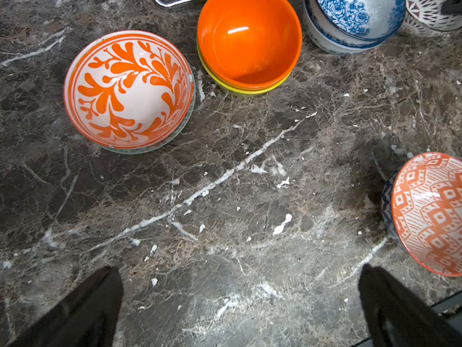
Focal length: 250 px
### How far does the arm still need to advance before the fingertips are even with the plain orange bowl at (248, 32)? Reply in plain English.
The fingertips would draw even with the plain orange bowl at (248, 32) after a forward move of 254 mm.

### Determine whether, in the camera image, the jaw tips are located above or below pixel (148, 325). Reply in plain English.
The jaw tips appear above pixel (148, 325) in the camera image.

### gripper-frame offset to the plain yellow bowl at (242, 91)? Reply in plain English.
I can touch the plain yellow bowl at (242, 91) with my fingertips by moving 3 mm to the right, 9 mm up and 191 mm forward.

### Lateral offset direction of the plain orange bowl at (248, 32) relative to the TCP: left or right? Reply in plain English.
Relative to the end effector, the plain orange bowl at (248, 32) falls on the right.

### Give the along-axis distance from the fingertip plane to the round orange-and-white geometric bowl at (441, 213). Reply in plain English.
Looking down the gripper's axis, the fingertips are behind the round orange-and-white geometric bowl at (441, 213) by 163 mm.

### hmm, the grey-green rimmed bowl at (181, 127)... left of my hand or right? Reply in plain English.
To line up with the grey-green rimmed bowl at (181, 127), the gripper must shift left.

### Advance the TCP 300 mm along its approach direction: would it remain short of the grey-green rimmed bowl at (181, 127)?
No

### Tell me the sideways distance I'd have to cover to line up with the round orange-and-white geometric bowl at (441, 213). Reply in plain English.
Centering the tool tip on the round orange-and-white geometric bowl at (441, 213) calls for a sideways translation of 240 mm to the right.

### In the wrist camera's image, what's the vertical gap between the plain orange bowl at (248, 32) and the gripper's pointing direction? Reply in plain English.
On the wrist cam picture, the plain orange bowl at (248, 32) is away from where the fingers aim, vertically, by 57 mm up.

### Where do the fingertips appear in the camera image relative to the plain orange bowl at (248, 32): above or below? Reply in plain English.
In the camera image, the fingertips are below the plain orange bowl at (248, 32).

